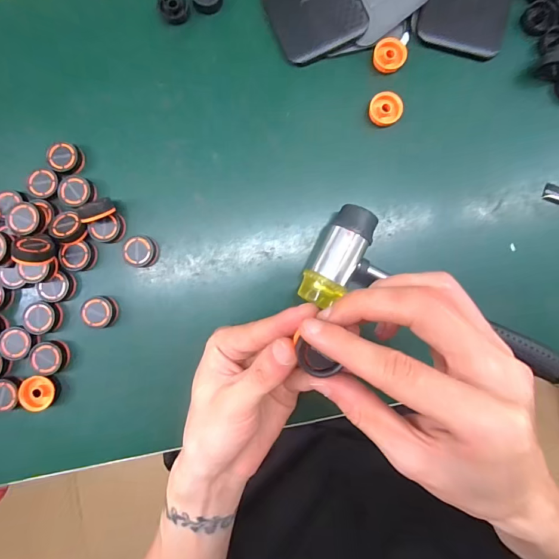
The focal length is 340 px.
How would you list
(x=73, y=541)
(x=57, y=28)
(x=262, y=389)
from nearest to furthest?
(x=262, y=389) < (x=57, y=28) < (x=73, y=541)

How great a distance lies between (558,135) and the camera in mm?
288

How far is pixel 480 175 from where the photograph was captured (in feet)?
0.950

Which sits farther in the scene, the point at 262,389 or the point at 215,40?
the point at 215,40

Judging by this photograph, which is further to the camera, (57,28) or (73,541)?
(73,541)

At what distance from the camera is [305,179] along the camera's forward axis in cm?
28.2

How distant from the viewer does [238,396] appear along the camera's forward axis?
20.6 centimetres

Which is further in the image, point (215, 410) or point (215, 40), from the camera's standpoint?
point (215, 40)

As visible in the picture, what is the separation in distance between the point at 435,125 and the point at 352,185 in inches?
3.49

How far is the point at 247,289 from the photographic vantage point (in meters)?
0.283

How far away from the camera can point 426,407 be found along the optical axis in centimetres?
14.7

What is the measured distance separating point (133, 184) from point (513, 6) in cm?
34.7

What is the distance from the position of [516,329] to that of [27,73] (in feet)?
1.487

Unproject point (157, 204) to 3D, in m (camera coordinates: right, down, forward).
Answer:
(-0.100, -0.062, 0.273)

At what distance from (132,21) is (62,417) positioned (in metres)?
0.327

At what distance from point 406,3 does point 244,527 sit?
48.6cm

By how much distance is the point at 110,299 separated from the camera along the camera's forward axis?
0.269 metres

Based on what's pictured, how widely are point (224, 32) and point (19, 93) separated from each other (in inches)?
6.92

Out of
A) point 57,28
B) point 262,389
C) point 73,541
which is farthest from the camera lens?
point 73,541

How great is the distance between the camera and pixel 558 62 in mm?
265

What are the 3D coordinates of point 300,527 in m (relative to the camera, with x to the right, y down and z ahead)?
(0.019, 0.231, 0.338)

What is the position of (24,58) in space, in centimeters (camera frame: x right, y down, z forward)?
(-21.5, -18.6, 27.0)

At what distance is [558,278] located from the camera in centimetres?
29.4
